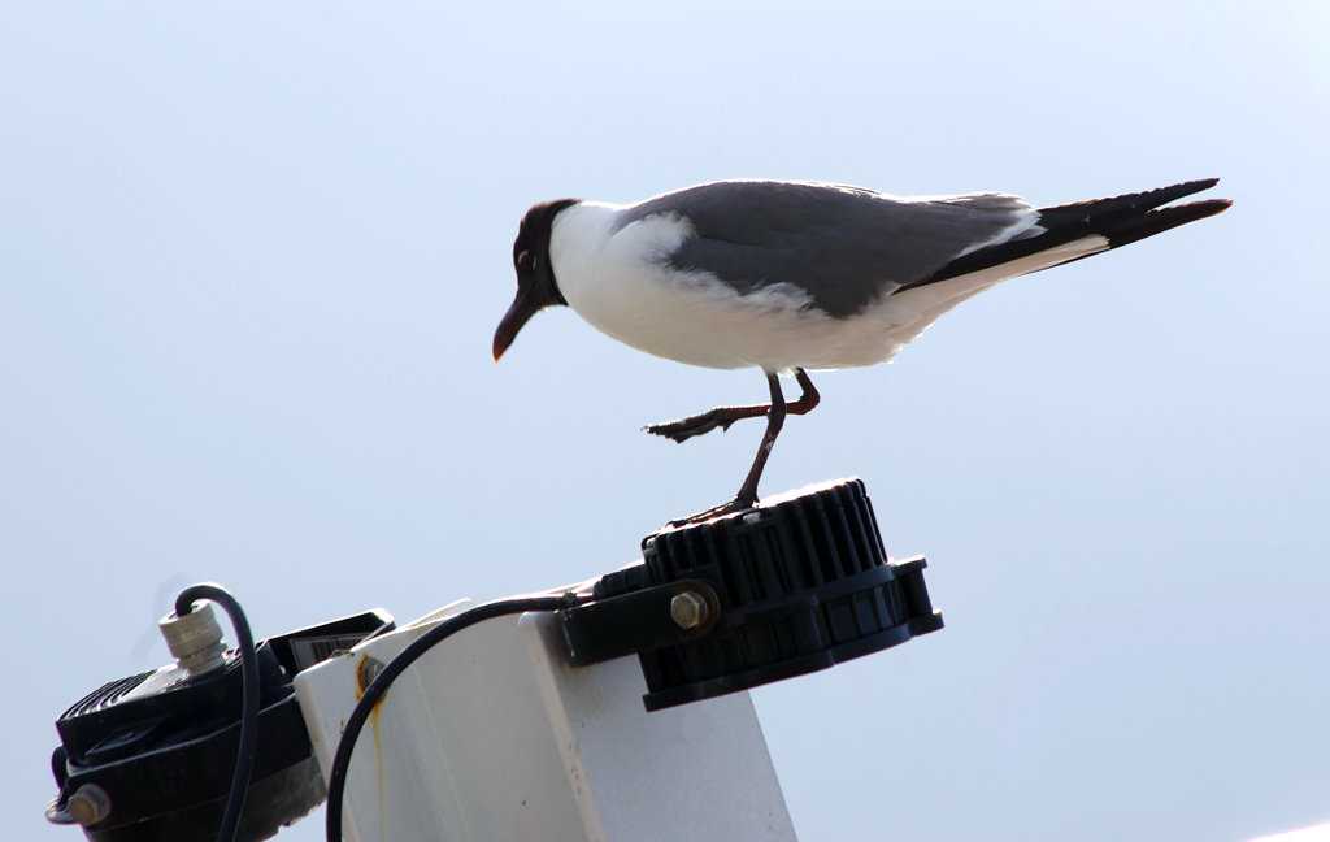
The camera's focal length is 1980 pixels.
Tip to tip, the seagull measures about 0.436 m.
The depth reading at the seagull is 1.150 m.
